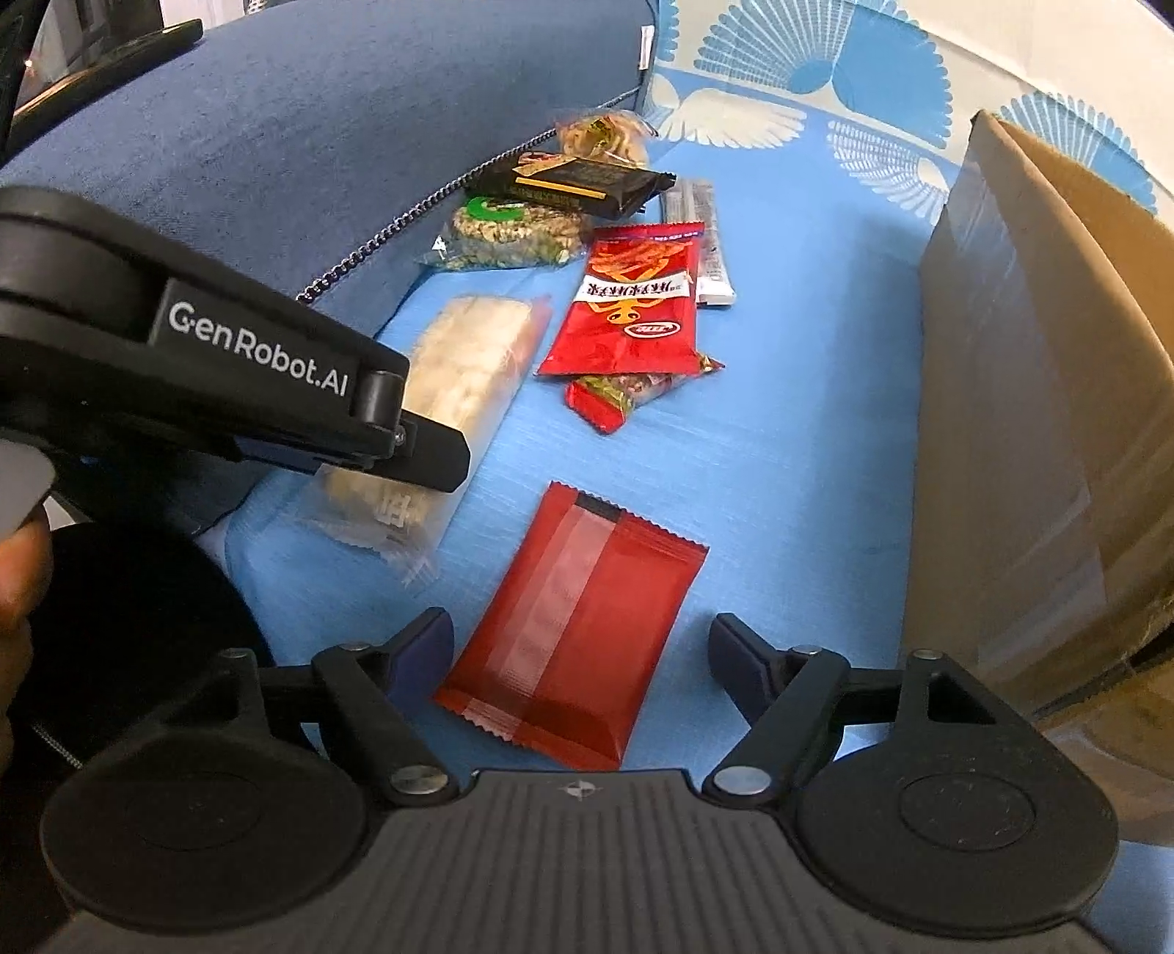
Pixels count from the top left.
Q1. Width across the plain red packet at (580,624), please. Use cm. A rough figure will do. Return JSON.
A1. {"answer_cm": 5}

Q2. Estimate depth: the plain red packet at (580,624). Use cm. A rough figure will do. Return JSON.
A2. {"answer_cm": 15}

